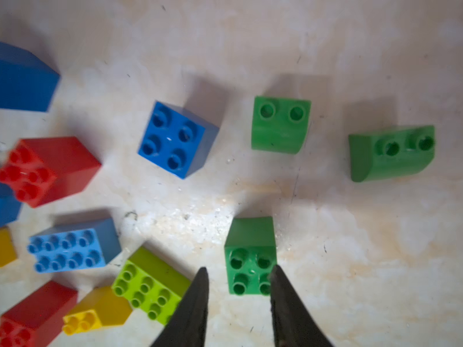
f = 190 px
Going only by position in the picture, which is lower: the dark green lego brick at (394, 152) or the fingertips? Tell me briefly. In the picture, the fingertips appear lower than the dark green lego brick at (394, 152).
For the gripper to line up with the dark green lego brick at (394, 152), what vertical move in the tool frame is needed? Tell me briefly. Approximately 4.9 cm up.
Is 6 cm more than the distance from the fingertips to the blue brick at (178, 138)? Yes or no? no
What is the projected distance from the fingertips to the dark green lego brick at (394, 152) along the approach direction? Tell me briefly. 3.6 cm ahead.
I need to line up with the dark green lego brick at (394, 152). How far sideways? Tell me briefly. It's 8.5 cm to the right.
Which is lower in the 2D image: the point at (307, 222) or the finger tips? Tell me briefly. The finger tips are lower in the 2D image.
